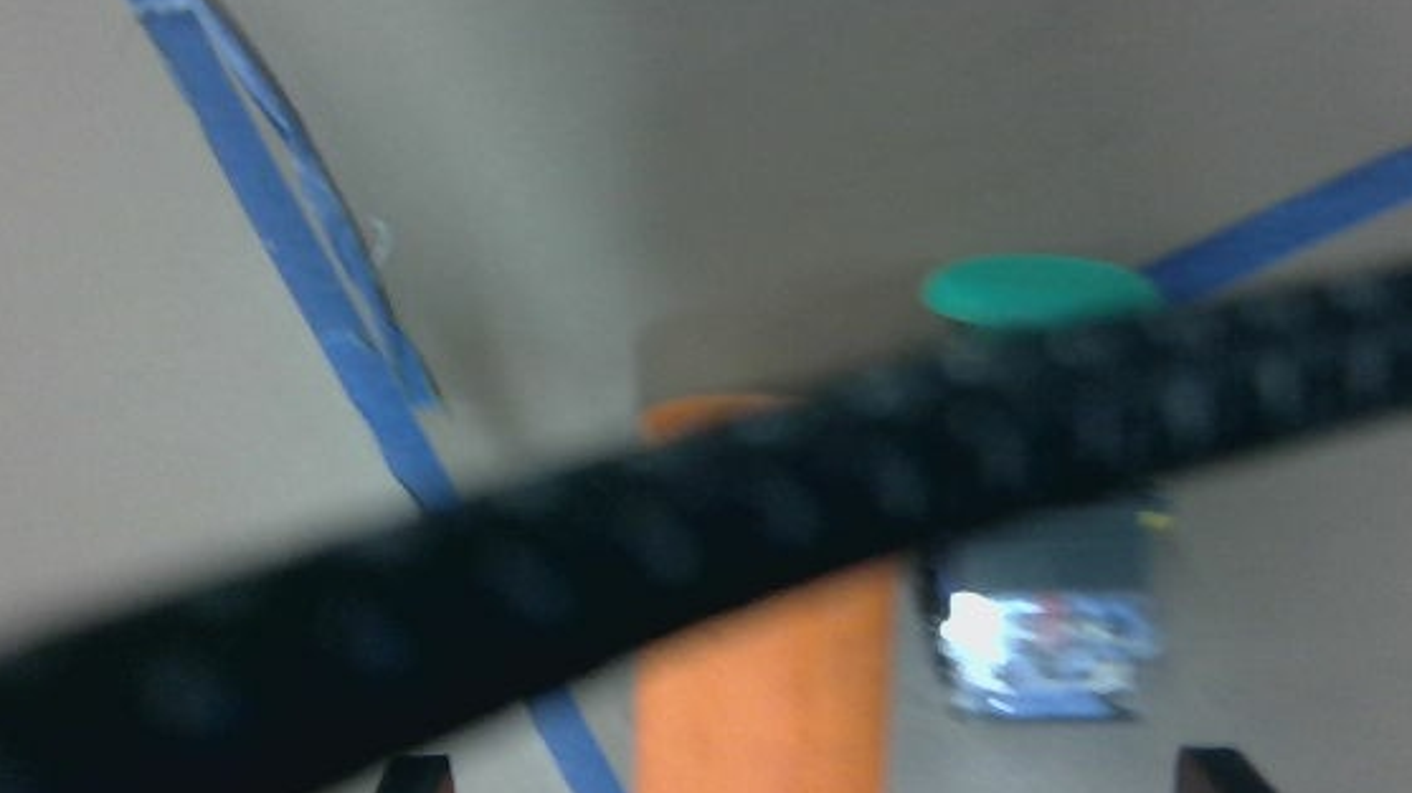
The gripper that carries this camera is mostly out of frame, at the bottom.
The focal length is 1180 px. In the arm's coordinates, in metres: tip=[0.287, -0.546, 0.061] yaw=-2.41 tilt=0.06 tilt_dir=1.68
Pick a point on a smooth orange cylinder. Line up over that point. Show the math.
Smooth orange cylinder: pixel (766, 703)
Spot straight below the gripper: (797, 665)
Gap right in the image ≈ -0.005 m
Gap up in the image ≈ -0.006 m
Image right, in the arm's axes = (cos(yaw), sin(yaw)) = (cos(-2.41), sin(-2.41)) = (-0.744, -0.668)
Image up, in the arm's axes = (-sin(yaw), cos(yaw)) = (0.668, -0.744)
Move = gap right * image right + gap up * image up = -0.005 * (-0.744, -0.668) + (-0.006) * (0.668, -0.744) = (0.000, 0.008) m
Goal = tip + move = (0.287, -0.546) + (0.000, 0.008) = (0.287, -0.538) m
Distance to move = sqrt(0.000^2 + 0.008^2) = 0.008 m
Lined up before moving (within 0.02 m)? 0.008 < 0.02, so yes
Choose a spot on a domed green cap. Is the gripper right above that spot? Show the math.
Domed green cap: pixel (1020, 290)
Spot straight below the gripper: (797, 665)
Gap right in the image ≈ 0.039 m
Gap up in the image ≈ 0.062 m
Image right, in the arm's axes = (cos(yaw), sin(yaw)) = (cos(-2.41), sin(-2.41)) = (-0.744, -0.668)
Image up, in the arm's axes = (-sin(yaw), cos(yaw)) = (0.668, -0.744)
Move = gap right * image right + gap up * image up = 0.039 * (-0.744, -0.668) + 0.062 * (0.668, -0.744) = (0.012, -0.072) m
Goal = tip + move = (0.287, -0.546) + (0.012, -0.072) = (0.299, -0.618) m
Distance to move = sqrt(0.012^2 + (-0.072)^2) = 0.073 m
Lined up (within 0.02 m)? 0.073 >= 0.02, so no
